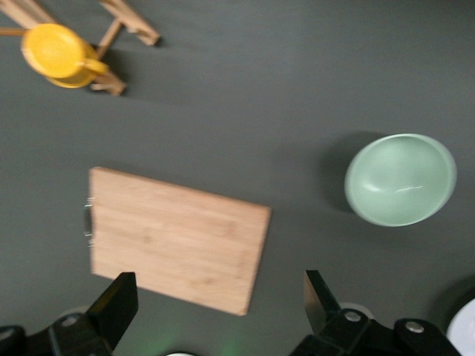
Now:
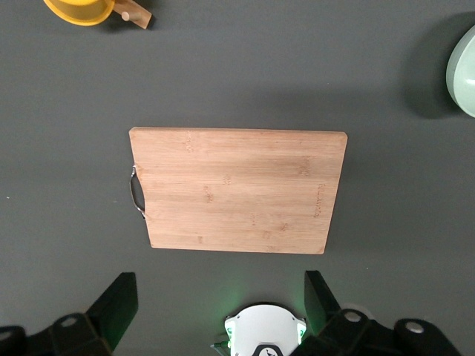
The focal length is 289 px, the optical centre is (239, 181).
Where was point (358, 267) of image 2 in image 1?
[277, 337]
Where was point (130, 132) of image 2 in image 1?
[91, 170]
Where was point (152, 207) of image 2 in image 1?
[99, 236]
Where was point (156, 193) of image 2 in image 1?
[104, 225]
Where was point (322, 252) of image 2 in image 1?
[244, 313]
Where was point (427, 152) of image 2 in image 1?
[341, 240]
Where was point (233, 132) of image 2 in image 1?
[174, 188]
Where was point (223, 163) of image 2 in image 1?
[163, 212]
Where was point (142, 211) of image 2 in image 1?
[90, 238]
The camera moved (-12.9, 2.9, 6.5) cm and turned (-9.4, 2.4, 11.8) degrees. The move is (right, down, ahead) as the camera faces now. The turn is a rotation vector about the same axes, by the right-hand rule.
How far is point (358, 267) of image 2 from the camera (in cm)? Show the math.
Match in image 1: (277, 337)
Lens distortion: small
Without the rotation = (277, 337) rotated by (9.4, -2.4, -11.8) degrees = (287, 271)
Parallax in x = 287 - 358 = -71 px
Pixels from centre = 287 - 239 = 48 px
Depth = (focal length × move right - pixels from centre × move ahead) / parallax = (289 × (-12.9) - 48 × 6.5) / (-71) = (-3728.1 - 312) / (-71) = -4040.1 / (-71) = 56.9 cm
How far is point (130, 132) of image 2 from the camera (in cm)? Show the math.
Match in image 1: (91, 170)
Lens distortion: small
Without the rotation = (91, 170) rotated by (9.4, -2.4, -11.8) degrees = (70, 155)
Parallax in x = 70 - 130 = -60 px
Pixels from centre = 70 - 239 = -169 px
Depth = (focal length × move right - pixels from centre × move ahead) / parallax = (289 × (-12.9) - (-169) × 6.5) / (-60) = (-3728.1 - (-1098.5)) / (-60) = -2629.6 / (-60) = 43.8 cm
